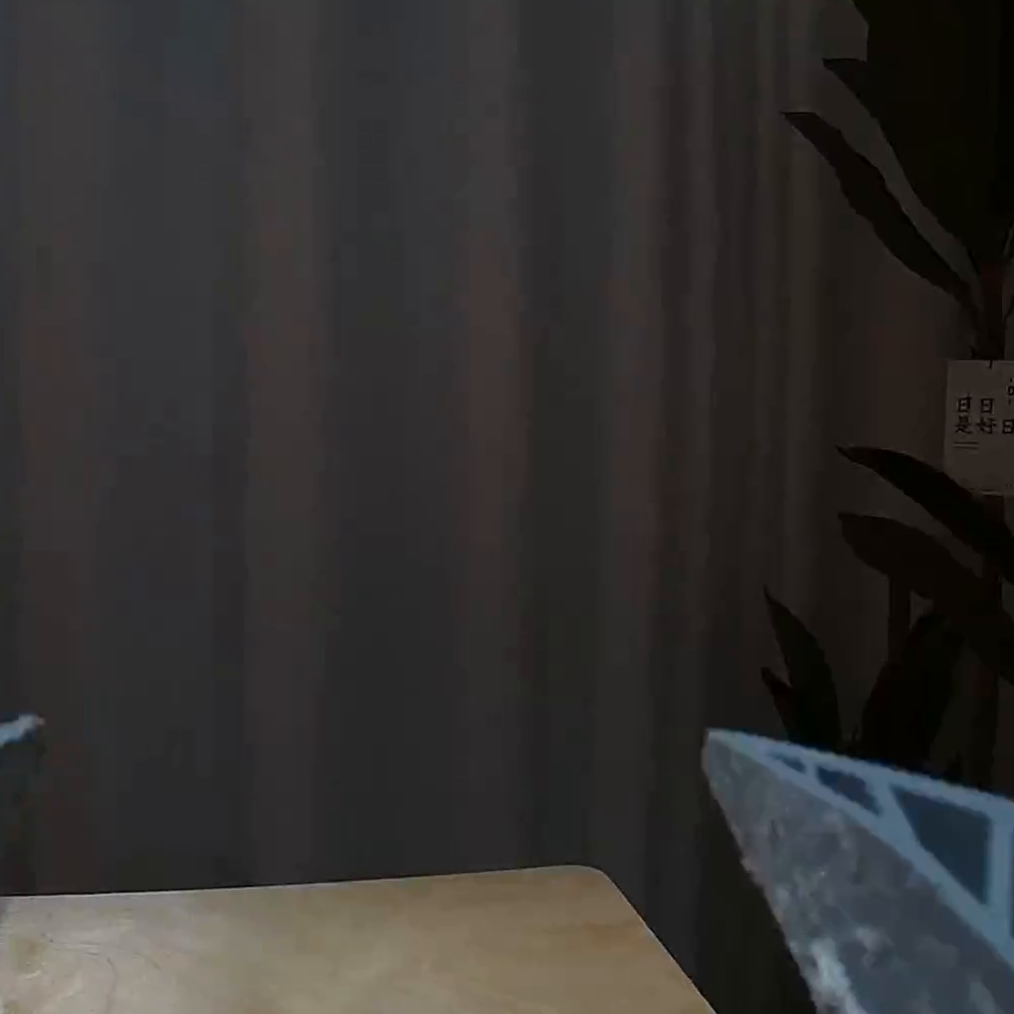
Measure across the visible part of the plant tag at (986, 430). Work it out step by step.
True span ≈ 12.2 cm
Endpoints: (983, 493), (990, 362)
Span in the image = √((990 − 983)² + (493 − 362)²) = 131 px
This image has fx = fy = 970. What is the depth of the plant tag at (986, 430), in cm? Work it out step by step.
Depth = focal length × true span / span in the image = 970 × 12.2 / 131 = 90.3 cm
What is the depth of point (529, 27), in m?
1.051
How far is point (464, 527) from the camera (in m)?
1.072
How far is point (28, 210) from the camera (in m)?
0.993
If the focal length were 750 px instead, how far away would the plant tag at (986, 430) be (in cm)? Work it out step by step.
Depth = focal length × true span / span in the image = 750 × 12.2 / 131 = 69.8 cm
